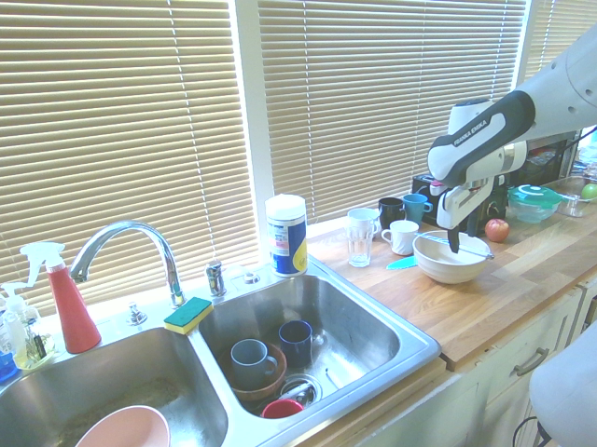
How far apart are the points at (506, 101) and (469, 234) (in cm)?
47.6
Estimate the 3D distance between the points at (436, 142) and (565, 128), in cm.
21.2
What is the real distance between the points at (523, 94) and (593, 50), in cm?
8.8
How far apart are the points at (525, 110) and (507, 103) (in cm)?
2.8
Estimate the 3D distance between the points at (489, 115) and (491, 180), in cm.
37.0
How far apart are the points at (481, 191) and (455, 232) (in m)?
0.12
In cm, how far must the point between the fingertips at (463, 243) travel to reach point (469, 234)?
3.9
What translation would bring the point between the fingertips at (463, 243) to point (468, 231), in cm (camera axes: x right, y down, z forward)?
2.2, -2.9, 1.8
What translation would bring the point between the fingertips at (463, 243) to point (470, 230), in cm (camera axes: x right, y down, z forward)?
2.4, -3.2, 1.3
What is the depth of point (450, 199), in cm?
76.2
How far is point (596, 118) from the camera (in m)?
0.45
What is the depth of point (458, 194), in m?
0.77
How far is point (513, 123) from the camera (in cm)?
49.8
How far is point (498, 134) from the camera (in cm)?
52.4
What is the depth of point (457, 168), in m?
0.62
